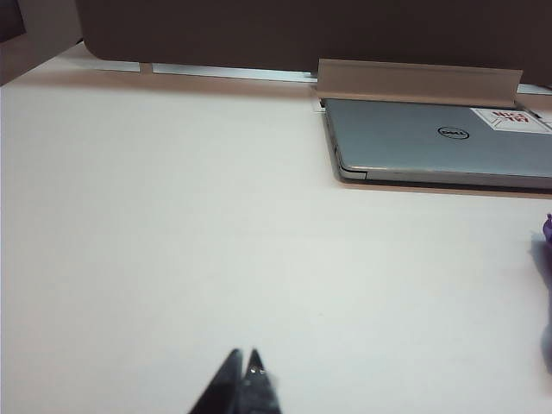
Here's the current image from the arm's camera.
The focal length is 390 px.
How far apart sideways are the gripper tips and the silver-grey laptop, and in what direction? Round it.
0.15m right
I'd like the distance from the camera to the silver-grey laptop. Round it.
0.49m
